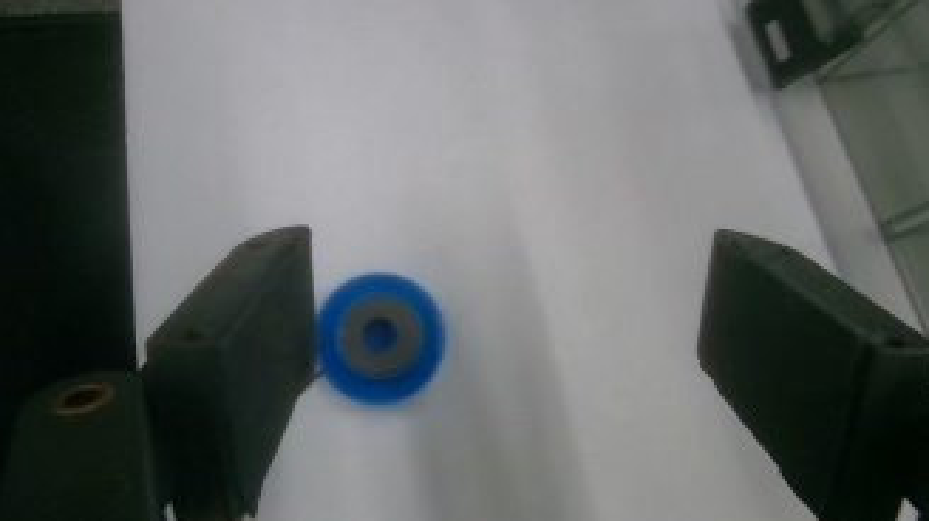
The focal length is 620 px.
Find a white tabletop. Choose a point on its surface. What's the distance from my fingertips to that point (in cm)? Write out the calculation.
Where the fingertips would meet: pixel (500, 259), depth ≈ 11.2 cm
White tabletop: pixel (491, 97), depth ≈ 16.7 cm
Ahead = object depth - fingertip depth = 16.7 - 11.2 = 5.5 cm
Right of the fingertips ≈ 0.2 cm
Down from the fingertips ≈ -4.1 cm
Total distance = sqrt(ahead^2 + right^2 + down^2) = sqrt(5.5^2 + 0.2^2 + (-4.1)^2) = 6.9 cm
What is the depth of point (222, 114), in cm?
15.8
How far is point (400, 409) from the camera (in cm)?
14.0
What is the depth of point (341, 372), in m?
0.137
